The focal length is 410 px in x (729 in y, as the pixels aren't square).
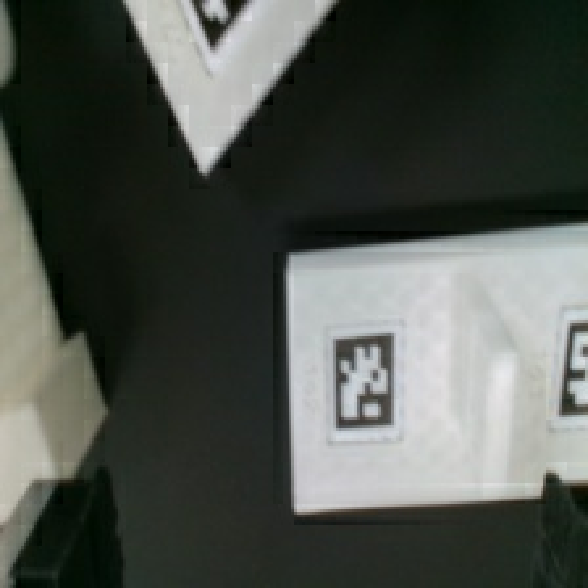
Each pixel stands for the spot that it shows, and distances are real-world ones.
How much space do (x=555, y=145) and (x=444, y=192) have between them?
3.6 cm

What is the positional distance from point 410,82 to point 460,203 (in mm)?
30

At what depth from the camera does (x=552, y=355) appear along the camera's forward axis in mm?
140

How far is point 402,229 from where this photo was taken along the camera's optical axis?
146 millimetres

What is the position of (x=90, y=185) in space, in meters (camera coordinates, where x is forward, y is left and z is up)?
(0.146, 0.073, 0.021)

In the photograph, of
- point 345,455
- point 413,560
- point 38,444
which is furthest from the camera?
point 413,560

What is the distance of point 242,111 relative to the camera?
12.8cm

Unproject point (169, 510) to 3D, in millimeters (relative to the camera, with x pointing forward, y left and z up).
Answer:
(173, 54, -52)

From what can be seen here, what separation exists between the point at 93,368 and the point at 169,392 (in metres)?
0.029

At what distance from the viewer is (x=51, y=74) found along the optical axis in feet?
0.456

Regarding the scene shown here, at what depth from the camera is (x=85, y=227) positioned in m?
0.149

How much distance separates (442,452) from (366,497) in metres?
0.029

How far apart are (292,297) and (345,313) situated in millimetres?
18

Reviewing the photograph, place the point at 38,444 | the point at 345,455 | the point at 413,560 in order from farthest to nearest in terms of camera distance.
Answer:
the point at 413,560
the point at 345,455
the point at 38,444

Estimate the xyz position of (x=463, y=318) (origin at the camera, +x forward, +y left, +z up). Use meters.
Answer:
(0.140, -0.056, -0.006)

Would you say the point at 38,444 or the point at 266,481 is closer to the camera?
the point at 38,444

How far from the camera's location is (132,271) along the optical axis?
0.499 ft

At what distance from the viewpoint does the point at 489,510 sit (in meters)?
0.169

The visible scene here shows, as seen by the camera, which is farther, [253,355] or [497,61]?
[253,355]

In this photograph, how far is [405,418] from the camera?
148 mm

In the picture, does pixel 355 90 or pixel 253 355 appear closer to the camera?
pixel 355 90

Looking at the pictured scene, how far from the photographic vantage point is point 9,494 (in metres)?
0.132

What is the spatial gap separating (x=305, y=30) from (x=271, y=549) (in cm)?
11.9
